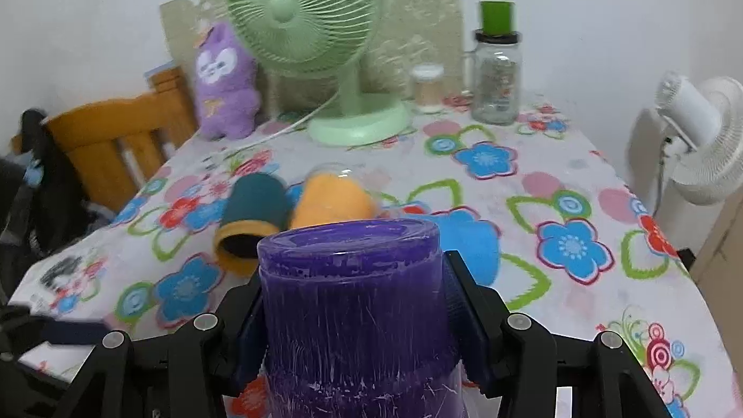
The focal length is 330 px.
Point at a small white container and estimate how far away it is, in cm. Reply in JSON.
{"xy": [427, 77], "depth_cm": 51.5}
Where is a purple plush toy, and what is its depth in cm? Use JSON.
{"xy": [226, 96], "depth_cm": 53.6}
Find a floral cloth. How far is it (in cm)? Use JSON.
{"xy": [540, 217], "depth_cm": 30.0}
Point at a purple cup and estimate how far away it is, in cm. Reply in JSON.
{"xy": [362, 356], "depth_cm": 6.9}
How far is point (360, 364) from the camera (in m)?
0.069
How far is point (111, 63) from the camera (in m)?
0.606
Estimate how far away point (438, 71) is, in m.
0.516
